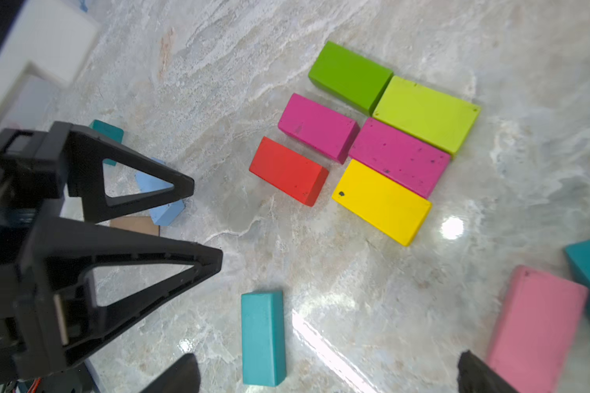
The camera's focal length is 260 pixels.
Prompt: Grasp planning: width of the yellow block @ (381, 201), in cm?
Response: 2.9 cm

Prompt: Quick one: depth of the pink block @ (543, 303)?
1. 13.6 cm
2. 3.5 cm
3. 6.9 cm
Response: 1

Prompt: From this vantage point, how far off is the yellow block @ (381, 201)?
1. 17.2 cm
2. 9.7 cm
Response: 1

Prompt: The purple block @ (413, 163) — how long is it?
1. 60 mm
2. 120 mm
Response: 1

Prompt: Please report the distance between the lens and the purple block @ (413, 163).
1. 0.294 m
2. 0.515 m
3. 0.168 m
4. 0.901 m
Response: 3

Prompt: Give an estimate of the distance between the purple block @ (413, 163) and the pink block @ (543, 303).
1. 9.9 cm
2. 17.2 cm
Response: 1

